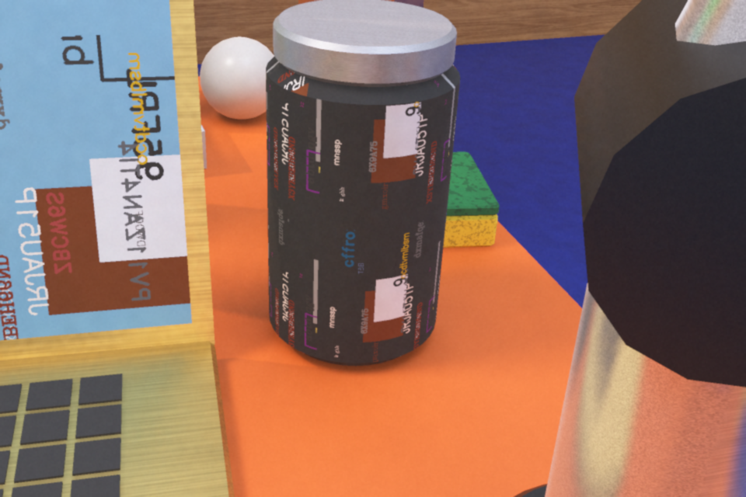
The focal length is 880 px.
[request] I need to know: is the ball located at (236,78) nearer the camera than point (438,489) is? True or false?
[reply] False.
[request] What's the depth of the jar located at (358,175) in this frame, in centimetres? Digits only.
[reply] 33.3
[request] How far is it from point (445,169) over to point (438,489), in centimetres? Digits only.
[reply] 12.5
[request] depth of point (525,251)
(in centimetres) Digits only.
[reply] 48.1
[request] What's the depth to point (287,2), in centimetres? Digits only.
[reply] 320.0
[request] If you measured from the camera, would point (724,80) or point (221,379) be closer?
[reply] point (724,80)
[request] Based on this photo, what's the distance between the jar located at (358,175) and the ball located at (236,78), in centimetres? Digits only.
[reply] 28.6
